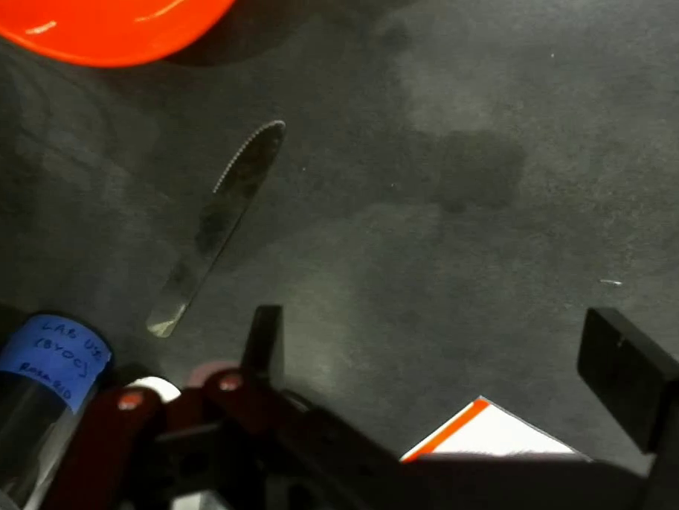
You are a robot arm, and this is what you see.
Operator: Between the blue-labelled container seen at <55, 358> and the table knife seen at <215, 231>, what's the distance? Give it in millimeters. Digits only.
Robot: 121
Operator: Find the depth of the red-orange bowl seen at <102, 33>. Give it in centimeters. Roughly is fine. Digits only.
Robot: 20
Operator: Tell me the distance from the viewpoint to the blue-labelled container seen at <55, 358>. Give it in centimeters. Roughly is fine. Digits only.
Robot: 31
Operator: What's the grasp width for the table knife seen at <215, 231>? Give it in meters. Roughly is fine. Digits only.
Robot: 0.02
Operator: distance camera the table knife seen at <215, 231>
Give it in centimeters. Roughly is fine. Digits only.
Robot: 28
